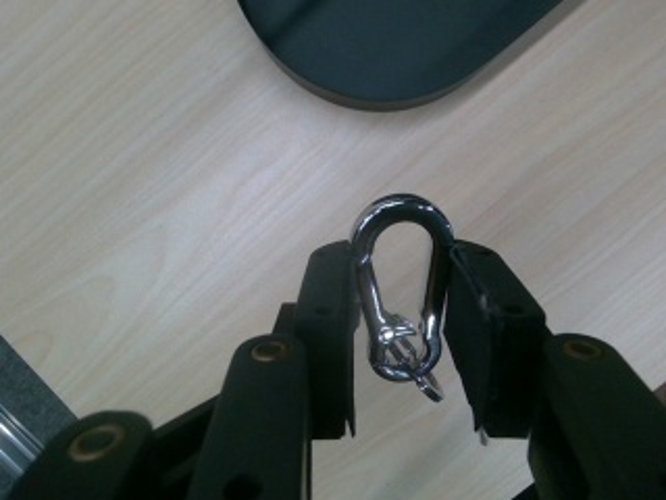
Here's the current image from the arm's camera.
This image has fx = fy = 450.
How far into the scene is the shiny metal snap hook at <400, 284>, counting from the camera, in mm?
Answer:
254
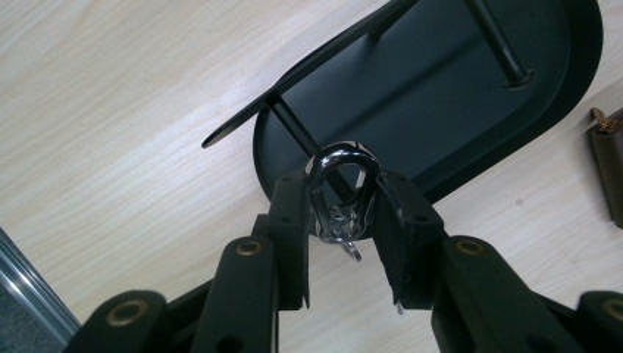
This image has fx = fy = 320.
How far into the scene is the surface at <199, 243>, counting from the camera, in mm?
Answer:
287
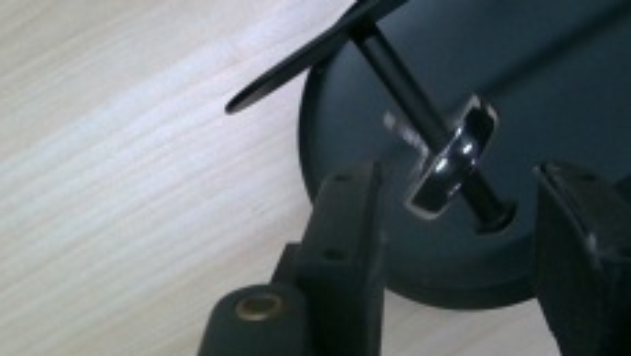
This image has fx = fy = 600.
How far into the scene is the surface at <602, 110>, counting from the camera, in mm?
Answer:
264
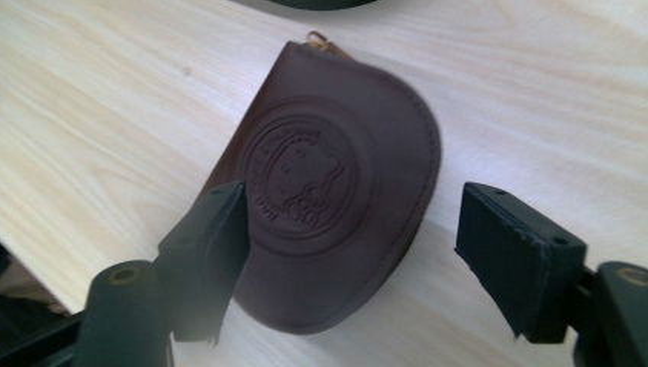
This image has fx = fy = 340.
How far into the scene is the surface at <228, 333>, counting from the camera, in mm?
Answer:
159
